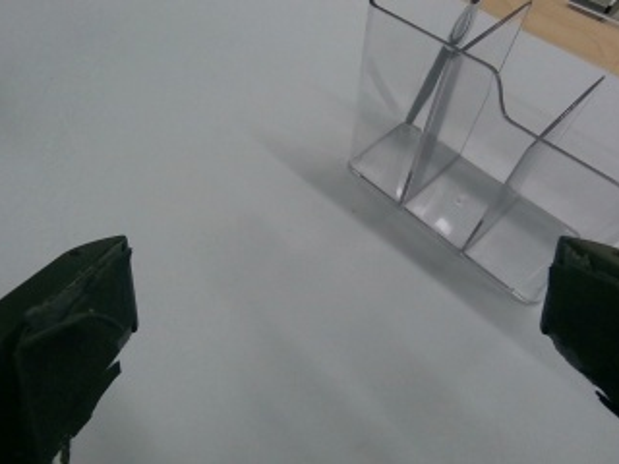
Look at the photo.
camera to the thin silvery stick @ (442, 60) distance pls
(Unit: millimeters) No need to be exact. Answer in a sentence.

From where the picture was taken, the thin silvery stick @ (442, 60) is about 158 mm away.

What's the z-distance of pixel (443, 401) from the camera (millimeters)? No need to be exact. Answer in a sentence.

Judging by eye, pixel (443, 401) is 186 mm from the camera.

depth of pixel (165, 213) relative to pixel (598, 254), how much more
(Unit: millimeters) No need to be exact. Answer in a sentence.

Pixel (165, 213) is farther from the camera than pixel (598, 254) by 156 mm.

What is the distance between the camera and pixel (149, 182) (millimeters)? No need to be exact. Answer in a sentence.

Pixel (149, 182) sits 246 mm from the camera.

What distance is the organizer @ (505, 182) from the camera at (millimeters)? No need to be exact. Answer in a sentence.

Measured from the camera, the organizer @ (505, 182) is 173 mm away.

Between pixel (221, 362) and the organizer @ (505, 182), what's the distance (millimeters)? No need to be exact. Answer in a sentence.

The vector from pixel (221, 362) to the organizer @ (505, 182) has a length of 146 mm.

